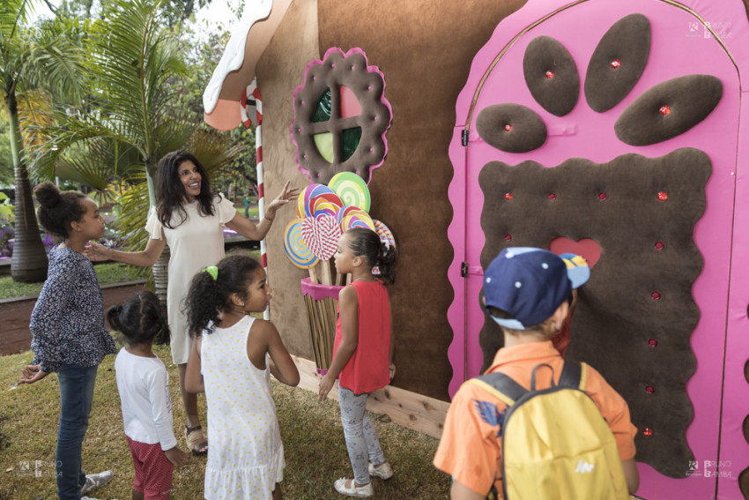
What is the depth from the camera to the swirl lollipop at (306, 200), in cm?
335.7
